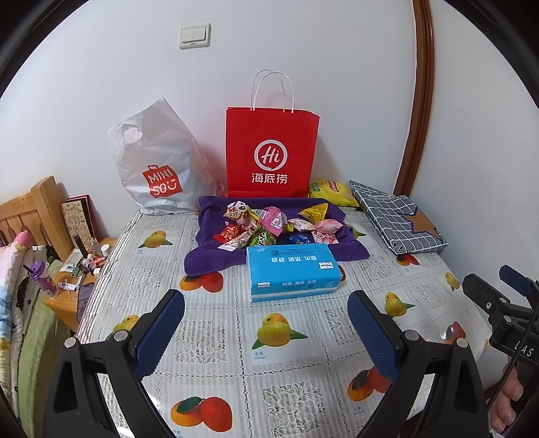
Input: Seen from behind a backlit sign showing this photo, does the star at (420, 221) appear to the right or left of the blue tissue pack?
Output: left
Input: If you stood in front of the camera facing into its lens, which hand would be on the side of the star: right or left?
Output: left
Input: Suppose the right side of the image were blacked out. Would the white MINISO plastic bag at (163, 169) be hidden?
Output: no
